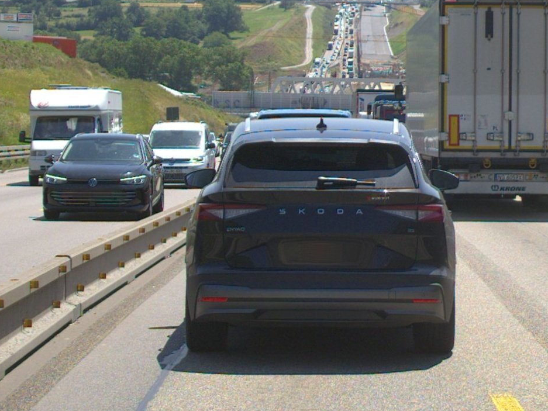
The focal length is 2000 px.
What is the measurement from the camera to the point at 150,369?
12.8 metres

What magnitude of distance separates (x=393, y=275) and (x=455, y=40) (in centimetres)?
2361

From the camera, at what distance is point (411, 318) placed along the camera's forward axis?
12456 millimetres

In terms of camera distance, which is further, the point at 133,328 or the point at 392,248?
the point at 133,328

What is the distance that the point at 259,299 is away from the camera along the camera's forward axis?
12461mm

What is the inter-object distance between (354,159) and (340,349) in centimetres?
124

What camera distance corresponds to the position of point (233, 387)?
1199cm

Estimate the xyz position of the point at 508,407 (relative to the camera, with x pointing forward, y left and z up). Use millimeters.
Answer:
(11194, -1311, -1125)

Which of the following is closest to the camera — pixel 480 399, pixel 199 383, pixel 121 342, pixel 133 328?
pixel 480 399

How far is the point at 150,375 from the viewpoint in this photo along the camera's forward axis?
1262cm

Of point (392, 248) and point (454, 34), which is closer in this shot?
point (392, 248)

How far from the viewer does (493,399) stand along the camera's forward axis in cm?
1131

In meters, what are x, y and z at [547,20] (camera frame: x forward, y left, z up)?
(35.80, -4.90, 3.29)

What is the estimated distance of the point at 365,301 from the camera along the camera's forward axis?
40.6ft

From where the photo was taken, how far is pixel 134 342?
47.2ft

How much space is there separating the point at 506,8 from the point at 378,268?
23.9 m

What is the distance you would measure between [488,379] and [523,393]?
2.17ft

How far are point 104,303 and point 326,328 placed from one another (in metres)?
4.21

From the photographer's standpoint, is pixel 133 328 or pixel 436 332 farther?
pixel 133 328

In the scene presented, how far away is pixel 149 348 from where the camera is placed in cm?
1401

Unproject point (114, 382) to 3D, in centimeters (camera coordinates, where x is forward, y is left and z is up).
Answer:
(1205, 95, -105)

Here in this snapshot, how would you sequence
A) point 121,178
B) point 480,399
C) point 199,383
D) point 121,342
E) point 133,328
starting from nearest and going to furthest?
1. point 480,399
2. point 199,383
3. point 121,342
4. point 133,328
5. point 121,178

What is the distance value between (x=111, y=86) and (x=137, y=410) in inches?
1952
